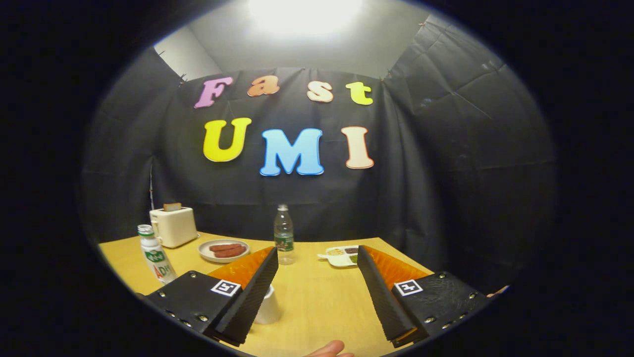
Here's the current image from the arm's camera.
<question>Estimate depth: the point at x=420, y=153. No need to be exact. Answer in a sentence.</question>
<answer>It's about 32 inches away.</answer>
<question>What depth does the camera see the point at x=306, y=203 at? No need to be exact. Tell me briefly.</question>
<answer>Estimated at 33 inches.</answer>
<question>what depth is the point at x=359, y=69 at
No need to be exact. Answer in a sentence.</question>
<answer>It's roughly 41 inches from the lens.</answer>
